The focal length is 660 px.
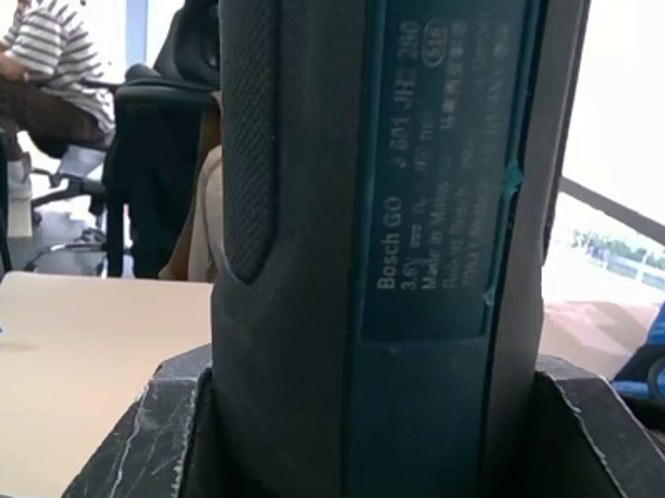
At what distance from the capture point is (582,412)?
68 mm

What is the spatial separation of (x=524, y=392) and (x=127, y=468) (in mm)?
42

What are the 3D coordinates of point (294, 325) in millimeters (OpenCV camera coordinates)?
(-4, 7, 62)

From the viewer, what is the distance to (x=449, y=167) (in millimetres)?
58

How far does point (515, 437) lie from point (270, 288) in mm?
33

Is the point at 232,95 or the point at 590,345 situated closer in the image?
the point at 232,95

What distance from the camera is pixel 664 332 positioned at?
58.3 cm

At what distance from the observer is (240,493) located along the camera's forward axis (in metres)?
0.073

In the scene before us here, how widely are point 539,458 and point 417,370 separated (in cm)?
2.2

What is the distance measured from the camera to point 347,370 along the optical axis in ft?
0.203

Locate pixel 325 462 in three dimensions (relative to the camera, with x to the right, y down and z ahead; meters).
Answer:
(-0.001, 0.022, 0.065)

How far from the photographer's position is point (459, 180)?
0.193 feet

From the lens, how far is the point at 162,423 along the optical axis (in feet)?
0.217

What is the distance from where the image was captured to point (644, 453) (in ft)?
0.206

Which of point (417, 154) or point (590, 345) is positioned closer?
point (417, 154)

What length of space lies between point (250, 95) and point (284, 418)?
0.104ft

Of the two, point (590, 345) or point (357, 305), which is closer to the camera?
point (357, 305)

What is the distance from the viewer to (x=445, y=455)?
0.218 ft

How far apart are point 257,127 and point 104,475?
0.117 feet

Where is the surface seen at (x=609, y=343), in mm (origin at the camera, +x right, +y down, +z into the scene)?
(275, 95, 654)
